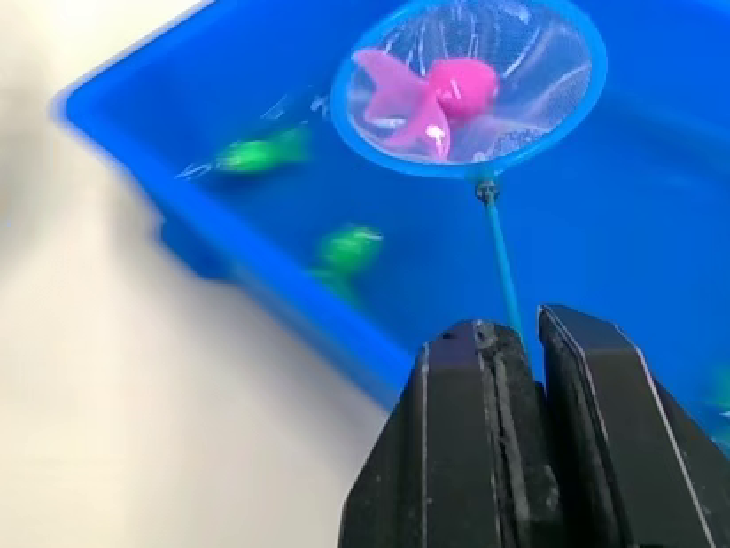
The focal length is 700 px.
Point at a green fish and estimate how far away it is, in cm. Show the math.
Location: (248, 156)
Opposite edges: (216, 166), (307, 143)
Apparent size = sqrt((307 - 216)^2 + (166 - 143)^2) = 94 px
Real size ≈ 4.0 cm
Distance from the camera = focal length * real size / apparent size = 700 * 4.0 / 94 = 29.8 cm
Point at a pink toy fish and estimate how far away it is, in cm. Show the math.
Location: (458, 91)
Opposite edges: (368, 101), (486, 112)
Apparent size = sqrt((486 - 368)^2 + (112 - 101)^2) = 119 px
Real size ≈ 3.3 cm
Distance from the camera = focal length * real size / apparent size = 700 * 3.3 / 119 = 19.4 cm
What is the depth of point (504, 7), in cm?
18.9
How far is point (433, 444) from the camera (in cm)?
6.3
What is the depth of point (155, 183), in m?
0.234
